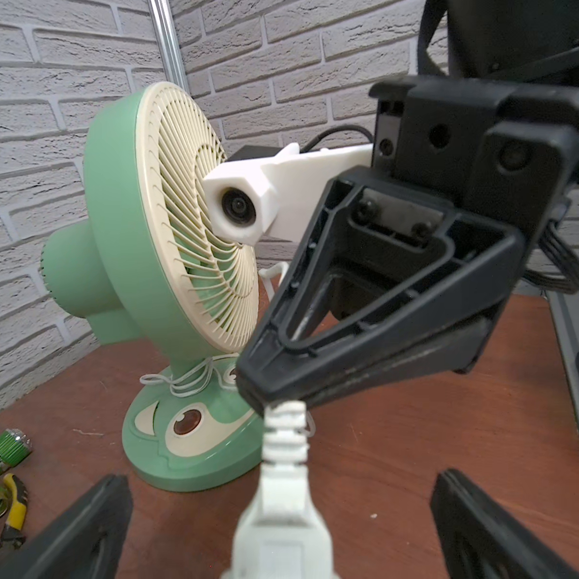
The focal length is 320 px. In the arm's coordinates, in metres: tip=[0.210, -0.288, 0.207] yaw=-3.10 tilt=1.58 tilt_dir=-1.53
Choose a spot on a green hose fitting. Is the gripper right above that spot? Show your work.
Green hose fitting: at (9, 449)
Spot straight below the gripper: (285, 478)
Error right in the picture: about -0.349 m
Error up in the picture: about 0.201 m
Picture right, in the arm's axes = (cos(yaw), sin(yaw)) = (cos(-3.10), sin(-3.10)) = (-0.999, -0.042)
Picture up, in the arm's axes = (-sin(yaw), cos(yaw)) = (0.042, -0.999)
Move = error right * picture right + error up * picture up = -0.349 * (-0.999, -0.042) + 0.201 * (0.042, -0.999) = (0.357, -0.186) m
New position = tip + move = (0.210, -0.288) + (0.357, -0.186) = (0.567, -0.474) m
Length of the move = sqrt(0.357^2 + (-0.186)^2) = 0.403 m
Lined up (within 0.02 m)? 0.403 >= 0.02, so no
